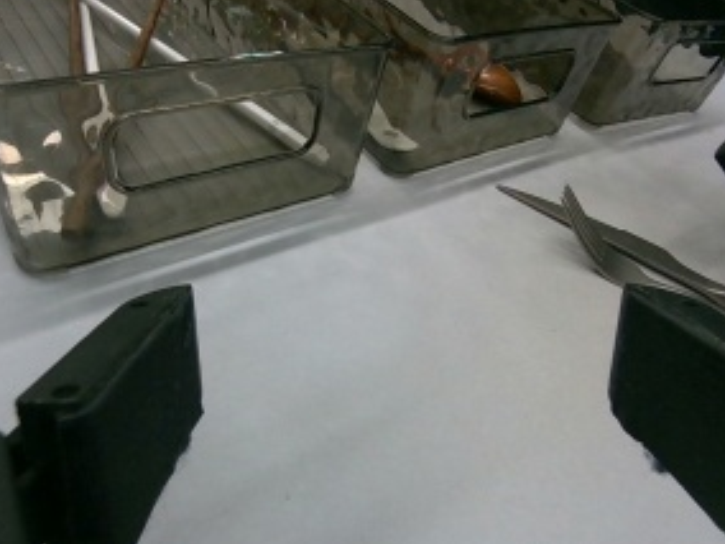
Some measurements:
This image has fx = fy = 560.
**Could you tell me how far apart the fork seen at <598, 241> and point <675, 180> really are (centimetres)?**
Around 13.1 centimetres, point to point.

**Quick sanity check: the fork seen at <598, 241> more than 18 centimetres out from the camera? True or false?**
true

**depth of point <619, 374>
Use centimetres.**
The depth is 9.4 centimetres.

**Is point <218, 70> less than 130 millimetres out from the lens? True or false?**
false

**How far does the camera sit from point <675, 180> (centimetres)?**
Looks like 36.2 centimetres.

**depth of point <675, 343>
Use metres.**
Its depth is about 0.081 metres.

